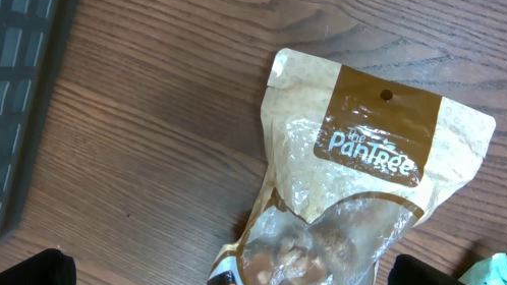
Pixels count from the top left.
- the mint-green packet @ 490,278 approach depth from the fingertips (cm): 9.4
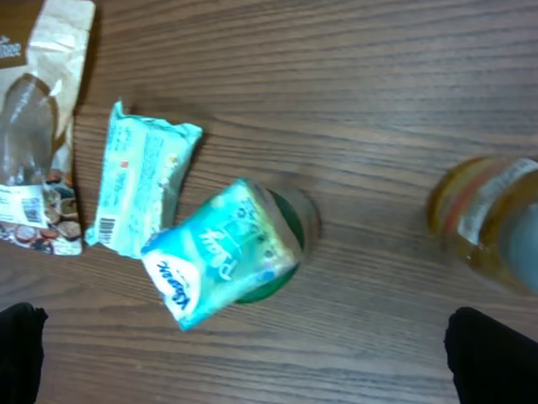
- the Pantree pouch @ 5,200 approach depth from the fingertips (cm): 22.5
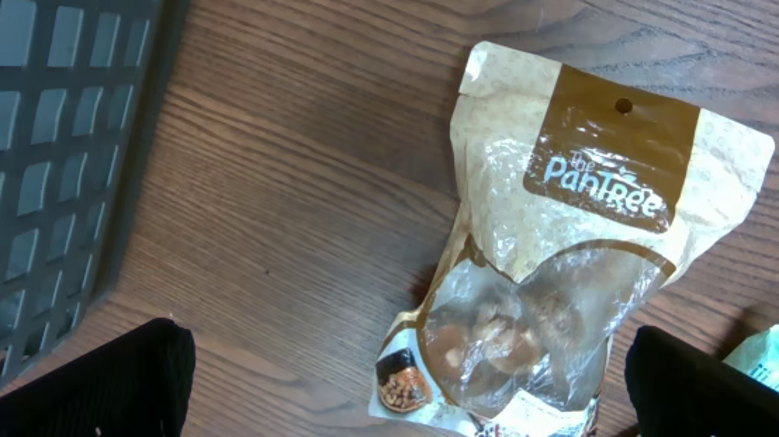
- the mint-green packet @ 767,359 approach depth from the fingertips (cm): 9.4
